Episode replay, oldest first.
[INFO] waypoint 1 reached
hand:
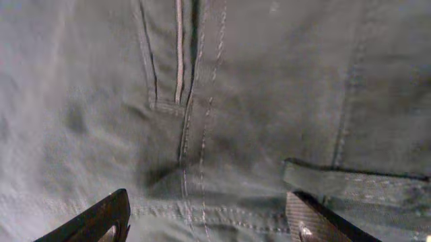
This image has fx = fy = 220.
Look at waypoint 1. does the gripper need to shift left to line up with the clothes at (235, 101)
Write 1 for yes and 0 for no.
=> 0
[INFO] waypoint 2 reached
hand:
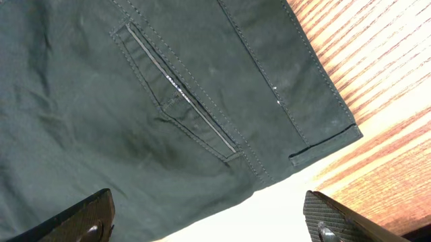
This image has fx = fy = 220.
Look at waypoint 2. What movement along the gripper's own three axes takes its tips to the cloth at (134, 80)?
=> 2.5 inches left; 1.1 inches up; 4.0 inches forward.
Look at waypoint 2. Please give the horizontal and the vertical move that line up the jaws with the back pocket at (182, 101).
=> 1.0 inches left; 0.5 inches up.
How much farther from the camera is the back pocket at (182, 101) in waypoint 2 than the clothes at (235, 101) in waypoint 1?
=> 3.1 inches.
